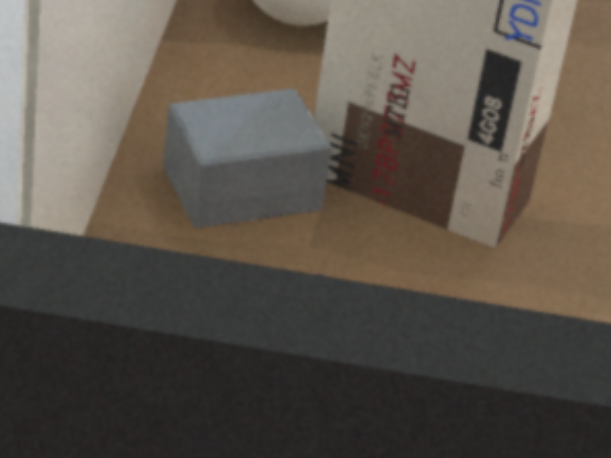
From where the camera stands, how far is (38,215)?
2.413ft

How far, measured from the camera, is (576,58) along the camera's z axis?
3.215 ft

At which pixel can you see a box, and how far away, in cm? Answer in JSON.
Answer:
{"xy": [455, 15], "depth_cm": 81.2}

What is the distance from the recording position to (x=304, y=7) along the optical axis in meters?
0.946

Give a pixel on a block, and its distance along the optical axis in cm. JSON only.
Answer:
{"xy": [246, 157], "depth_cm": 83.7}

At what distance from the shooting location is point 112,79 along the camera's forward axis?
2.755 feet

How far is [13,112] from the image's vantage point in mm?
690

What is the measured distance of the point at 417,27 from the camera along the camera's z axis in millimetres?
823

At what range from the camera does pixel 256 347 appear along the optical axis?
0.330m

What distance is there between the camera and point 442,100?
0.836 meters
